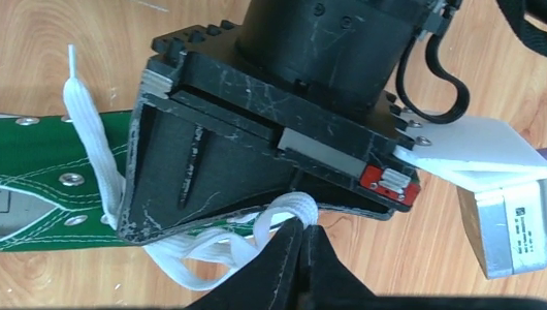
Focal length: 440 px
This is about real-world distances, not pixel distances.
Straight-line distance, point (0, 236) to point (525, 248)? Roughly is fine. Answer in a sentence.
Answer:
The real-world distance between point (0, 236) and point (525, 248) is approximately 24 cm.
Answer this for the image: point (59, 38) closer to the camera than point (516, 72)?
Answer:
Yes
Estimate depth: point (511, 70). Roughly is fine. Tell me briefly.
Answer:
Point (511, 70) is at a depth of 37 cm.
